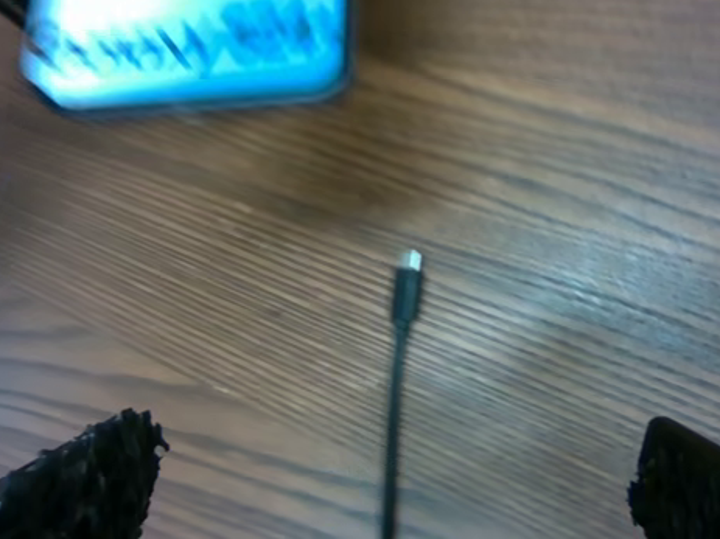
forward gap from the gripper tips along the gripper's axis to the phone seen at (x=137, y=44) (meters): 0.068
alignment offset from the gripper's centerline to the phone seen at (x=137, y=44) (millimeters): 69 to the left, 68 up
